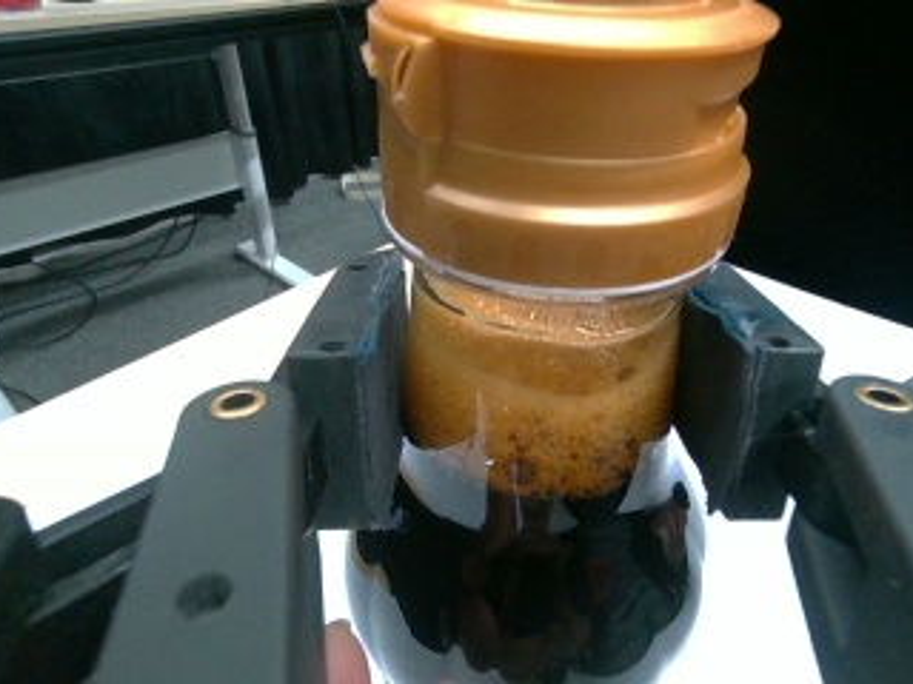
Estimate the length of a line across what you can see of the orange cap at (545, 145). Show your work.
Physical size ≈ 4.4 cm
Opposite edges: (380, 145), (743, 145)
Size in the image = 743 - 380 = 363 px
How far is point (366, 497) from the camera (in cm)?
8.6
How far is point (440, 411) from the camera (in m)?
0.088
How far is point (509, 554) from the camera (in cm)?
8.9
